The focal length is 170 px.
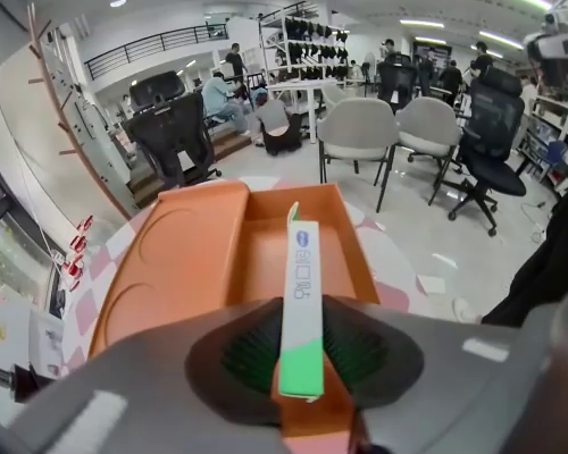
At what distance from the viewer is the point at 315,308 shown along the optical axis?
3.68 inches

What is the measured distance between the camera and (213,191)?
20.5 centimetres

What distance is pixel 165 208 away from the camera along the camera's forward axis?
0.206 metres

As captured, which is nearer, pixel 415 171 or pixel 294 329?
pixel 294 329

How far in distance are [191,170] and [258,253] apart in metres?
1.325

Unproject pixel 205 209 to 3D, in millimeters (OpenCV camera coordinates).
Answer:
(-93, -20, 193)

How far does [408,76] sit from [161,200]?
2632 mm

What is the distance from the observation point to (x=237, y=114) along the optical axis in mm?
2379

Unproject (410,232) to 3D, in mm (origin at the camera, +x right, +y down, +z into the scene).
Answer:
(872, 48, 1012)

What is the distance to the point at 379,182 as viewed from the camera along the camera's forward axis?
1.400 m

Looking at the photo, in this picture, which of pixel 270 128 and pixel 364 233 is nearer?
pixel 364 233

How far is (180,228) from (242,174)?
5.757 feet

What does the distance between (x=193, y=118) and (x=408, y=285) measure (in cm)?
133.3

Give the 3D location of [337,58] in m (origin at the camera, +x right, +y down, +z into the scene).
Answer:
(1.062, -3.448, 2.460)

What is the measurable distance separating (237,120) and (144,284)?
2948 millimetres

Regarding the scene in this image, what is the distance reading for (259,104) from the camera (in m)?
1.694

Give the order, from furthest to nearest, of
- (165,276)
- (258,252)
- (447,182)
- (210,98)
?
(210,98), (447,182), (258,252), (165,276)

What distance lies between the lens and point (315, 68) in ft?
7.770

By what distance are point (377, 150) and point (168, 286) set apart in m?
1.119

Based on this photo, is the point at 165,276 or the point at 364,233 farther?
the point at 364,233

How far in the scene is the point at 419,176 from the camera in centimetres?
137.5

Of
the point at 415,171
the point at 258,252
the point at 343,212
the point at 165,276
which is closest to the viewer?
the point at 165,276

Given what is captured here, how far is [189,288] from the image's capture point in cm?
13.2
